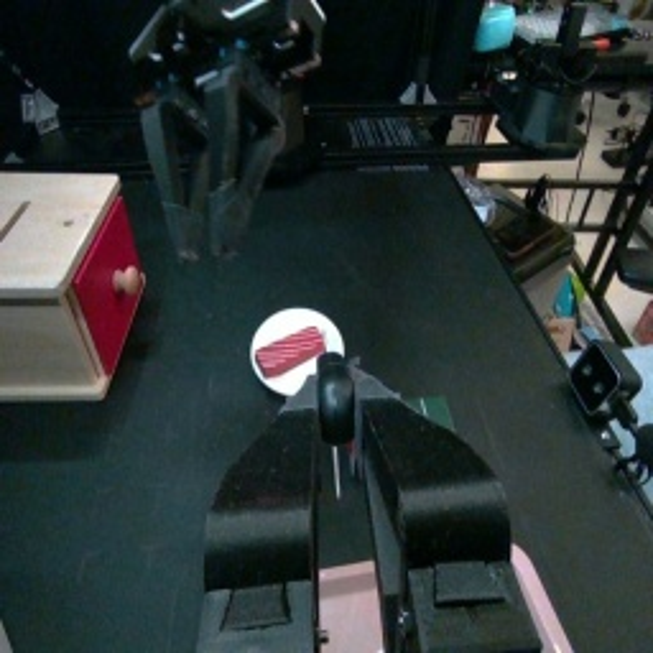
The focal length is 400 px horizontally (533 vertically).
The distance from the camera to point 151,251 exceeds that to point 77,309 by 20 cm.
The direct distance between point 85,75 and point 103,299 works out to 59 cm.
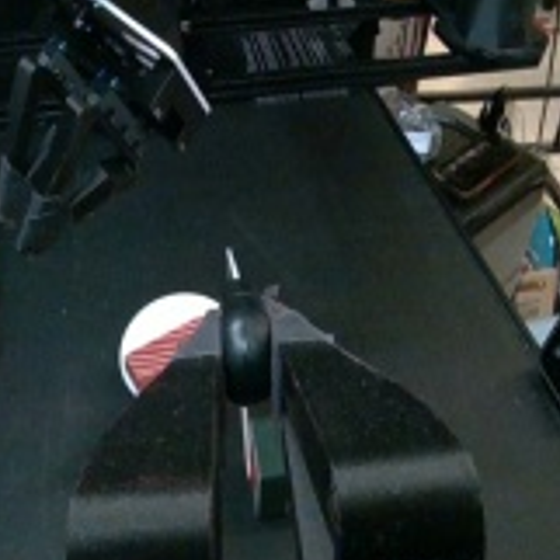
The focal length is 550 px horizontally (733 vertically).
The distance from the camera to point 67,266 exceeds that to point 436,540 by 47 cm.
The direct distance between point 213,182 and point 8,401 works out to 30 cm.
